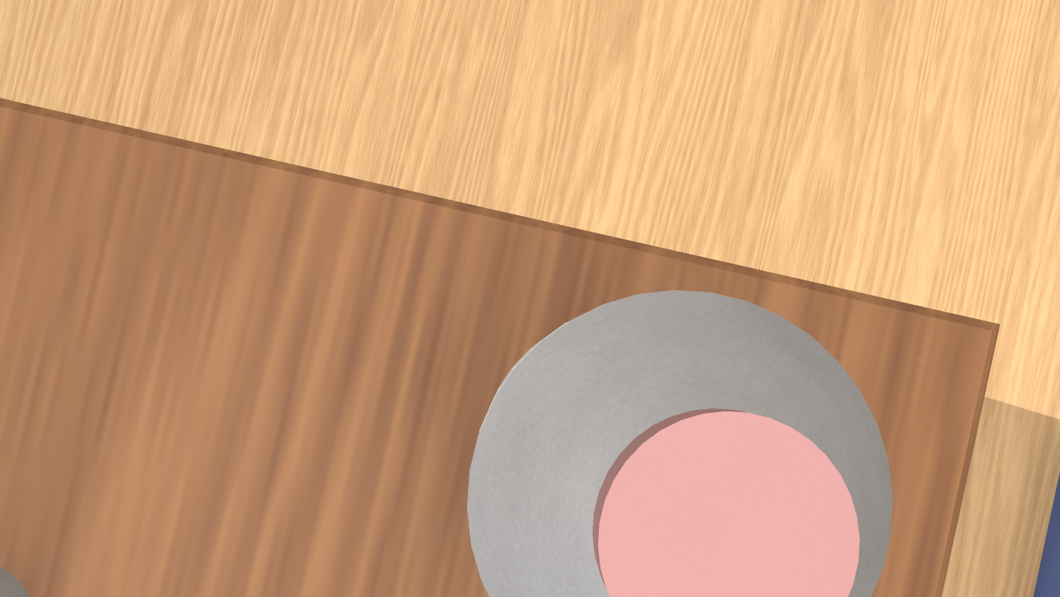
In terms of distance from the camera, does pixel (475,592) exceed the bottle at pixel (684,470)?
Yes

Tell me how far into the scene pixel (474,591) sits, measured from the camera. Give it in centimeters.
38.3

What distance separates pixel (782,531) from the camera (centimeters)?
19.9

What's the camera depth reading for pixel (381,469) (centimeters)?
38.4

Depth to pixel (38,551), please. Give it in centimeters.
38.3

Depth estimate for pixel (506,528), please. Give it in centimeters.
24.4

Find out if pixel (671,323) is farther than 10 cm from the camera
Yes

